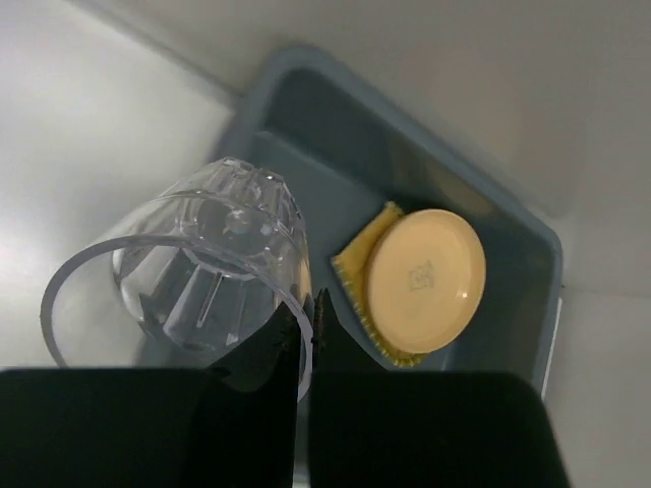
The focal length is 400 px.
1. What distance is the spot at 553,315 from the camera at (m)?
The camera is 0.565 meters from the spot at 553,315.
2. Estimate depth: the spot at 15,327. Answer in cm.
Roughly 35.1 centimeters.
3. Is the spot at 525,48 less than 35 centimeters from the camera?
yep
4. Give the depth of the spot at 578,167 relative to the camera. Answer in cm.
Close to 38.5 centimeters.
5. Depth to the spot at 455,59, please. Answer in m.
0.307 meters, roughly.
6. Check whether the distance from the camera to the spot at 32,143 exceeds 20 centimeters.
yep
